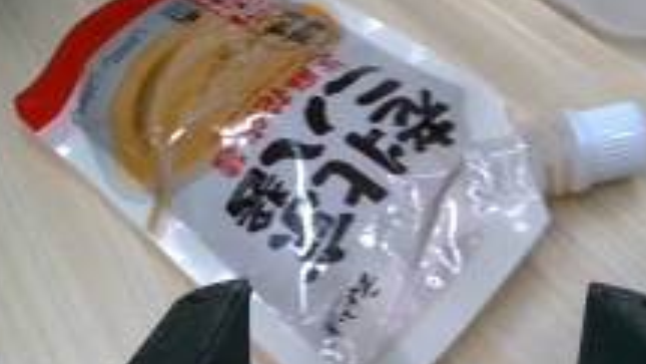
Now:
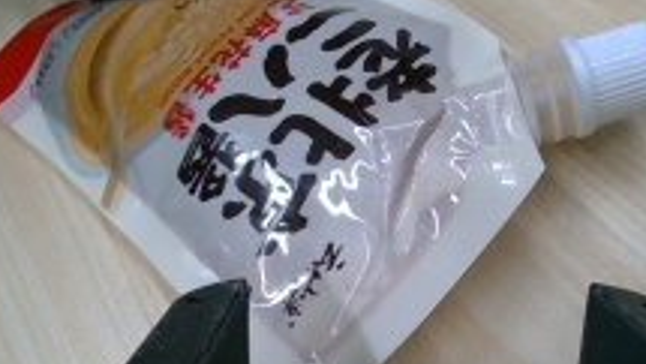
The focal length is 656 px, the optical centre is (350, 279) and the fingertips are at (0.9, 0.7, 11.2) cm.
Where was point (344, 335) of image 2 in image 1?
[379, 355]
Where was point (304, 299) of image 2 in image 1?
[343, 322]
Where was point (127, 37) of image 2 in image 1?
[172, 78]
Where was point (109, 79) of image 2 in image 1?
[156, 116]
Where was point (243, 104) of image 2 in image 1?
[288, 148]
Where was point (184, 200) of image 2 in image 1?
[231, 230]
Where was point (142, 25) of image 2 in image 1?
[187, 68]
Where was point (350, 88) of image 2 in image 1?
[382, 140]
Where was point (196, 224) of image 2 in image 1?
[242, 252]
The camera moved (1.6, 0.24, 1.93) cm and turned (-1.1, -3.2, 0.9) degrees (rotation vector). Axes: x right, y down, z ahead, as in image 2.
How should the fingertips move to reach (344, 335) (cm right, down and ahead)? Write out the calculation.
In image 1: (379, 355)
Lens distortion: small
With the camera's turn undone = (379, 355) rotated by (1.1, 3.2, -0.9) degrees = (417, 342)
Parallax in x = 417 - 344 = 73 px
Pixels from centre = 417 - 350 = 67 px
Depth = (focal length * move right - pixels from centre * move ahead) / parallax = (656 * 1.6 - 67 * 1.93) / 73 = (1049.6 - 129.31) / 73 = 920.29 / 73 = 12.6 cm
Right of the camera = (x - centre x) * depth / focal length = (344 - 350) * 12.6 / 656 = -0.1 cm
Down from the camera = (y - centre y) * depth / focal length = (335 - 279) * 12.6 / 656 = 1.1 cm
Offset = (right, down, depth) - fingertips = (-0.1, 1.1, 12.6) - (0.9, 0.7, 11.2) = (-1.0, 0.4, 1.4) cm
Between the fingers? maybe
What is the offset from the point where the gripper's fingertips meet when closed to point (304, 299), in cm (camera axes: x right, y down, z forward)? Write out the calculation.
In image 1: (343, 322)
Lens distortion: small
With the camera's turn undone = (343, 322) rotated by (1.1, 3.2, -0.9) degrees = (380, 309)
Parallax in x = 380 - 304 = 76 px
Pixels from centre = 380 - 350 = 30 px
Depth = (focal length * move right - pixels from centre * move ahead) / parallax = (656 * 1.6 - 30 * 1.93) / 76 = (1049.6 - 57.9) / 76 = 991.7 / 76 = 13.0 cm
Right of the camera = (x - centre x) * depth / focal length = (304 - 350) * 13.0 / 656 = -0.9 cm
Down from the camera = (y - centre y) * depth / focal length = (299 - 279) * 13.0 / 656 = 0.4 cm
Offset = (right, down, depth) - fingertips = (-0.9, 0.4, 13.0) - (0.9, 0.7, 11.2) = (-1.8, -0.3, 1.8) cm
Between the fingers? no
